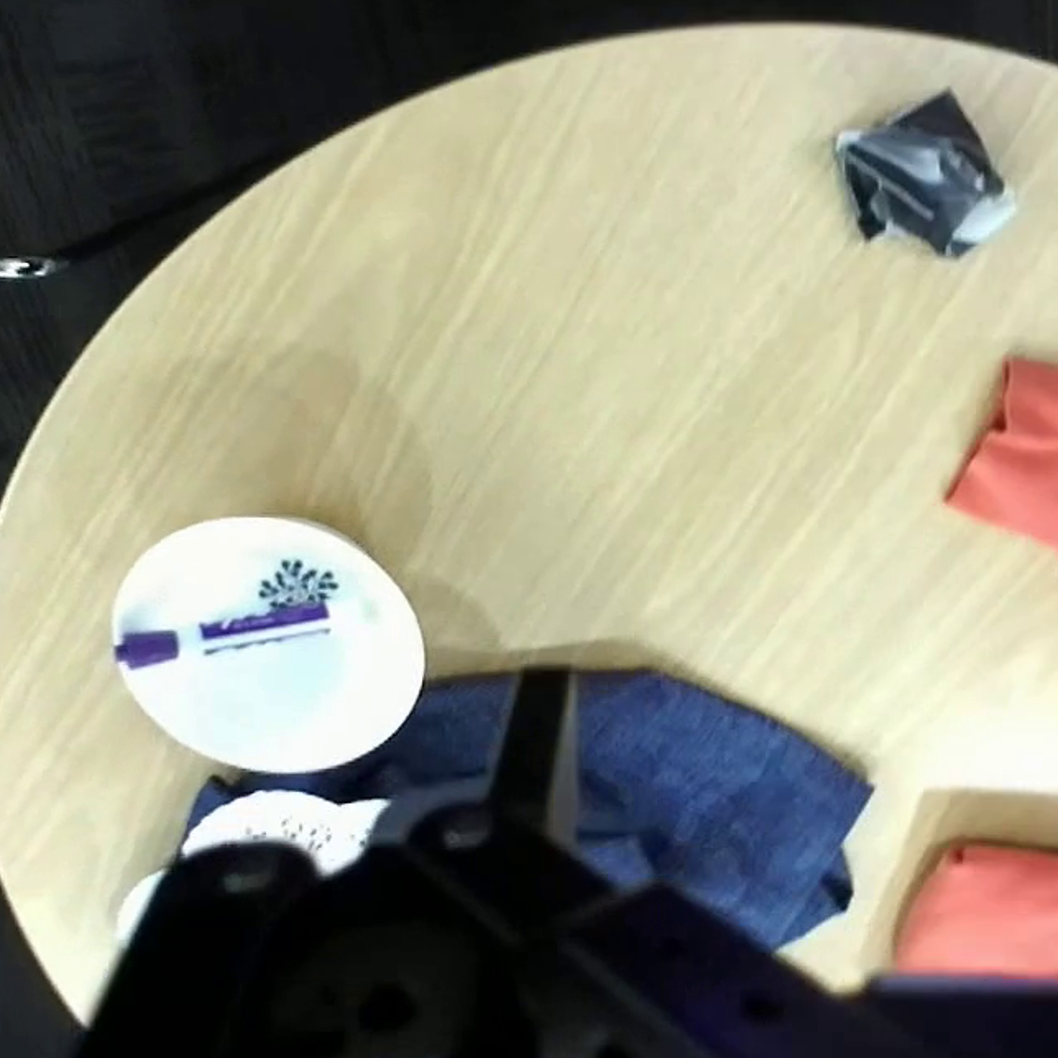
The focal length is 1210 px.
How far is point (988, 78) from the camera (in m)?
0.543
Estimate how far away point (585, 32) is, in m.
1.236
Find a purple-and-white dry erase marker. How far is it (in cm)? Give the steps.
Pixel: (204, 639)
Edges: (115, 653), (331, 618)
Apparent span = √((331 − 115)² + (653 − 618)²) = 219 px
Physical span ≈ 10.2 cm
Depth = focal length × physical span ÷ apparent span = 1210 × 10.2 ÷ 219 = 56.4 cm
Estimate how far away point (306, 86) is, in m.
1.237
